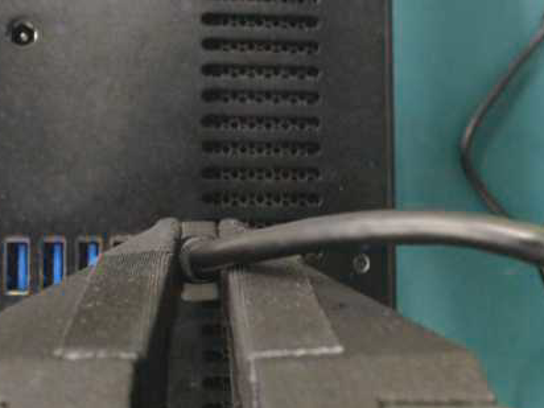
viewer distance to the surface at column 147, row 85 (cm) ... 20.5
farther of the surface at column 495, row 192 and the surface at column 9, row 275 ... surface at column 495, row 192
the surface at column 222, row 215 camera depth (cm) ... 20.8
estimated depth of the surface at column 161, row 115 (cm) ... 20.5
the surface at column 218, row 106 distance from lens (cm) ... 20.9
